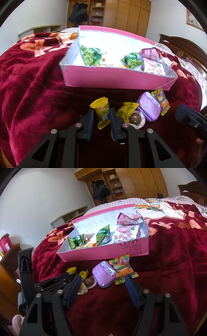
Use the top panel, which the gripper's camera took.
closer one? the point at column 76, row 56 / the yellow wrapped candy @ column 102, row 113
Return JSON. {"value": "yellow wrapped candy @ column 102, row 113"}
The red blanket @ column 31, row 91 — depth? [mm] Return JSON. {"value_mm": 103}
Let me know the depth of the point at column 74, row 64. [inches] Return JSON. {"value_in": 7.5}
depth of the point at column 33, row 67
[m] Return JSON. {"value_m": 0.132}
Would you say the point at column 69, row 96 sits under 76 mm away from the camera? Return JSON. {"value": false}
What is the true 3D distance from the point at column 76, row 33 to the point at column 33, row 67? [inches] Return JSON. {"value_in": 19.1}
